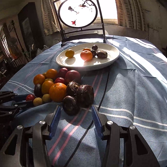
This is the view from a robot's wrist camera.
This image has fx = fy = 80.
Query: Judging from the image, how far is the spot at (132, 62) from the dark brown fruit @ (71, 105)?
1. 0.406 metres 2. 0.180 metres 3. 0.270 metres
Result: 3. 0.270 metres
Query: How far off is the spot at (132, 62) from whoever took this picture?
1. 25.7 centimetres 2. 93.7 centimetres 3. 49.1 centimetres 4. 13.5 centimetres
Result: 1. 25.7 centimetres
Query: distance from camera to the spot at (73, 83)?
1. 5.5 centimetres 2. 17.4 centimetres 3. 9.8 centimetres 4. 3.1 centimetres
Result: 2. 17.4 centimetres
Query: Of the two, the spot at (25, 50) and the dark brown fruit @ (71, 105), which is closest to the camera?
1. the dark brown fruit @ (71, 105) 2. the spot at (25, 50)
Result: 1. the dark brown fruit @ (71, 105)
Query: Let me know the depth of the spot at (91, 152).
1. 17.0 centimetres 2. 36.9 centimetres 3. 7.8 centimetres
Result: 3. 7.8 centimetres
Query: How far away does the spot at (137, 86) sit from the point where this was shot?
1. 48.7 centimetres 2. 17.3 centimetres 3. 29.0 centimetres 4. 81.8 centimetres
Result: 2. 17.3 centimetres
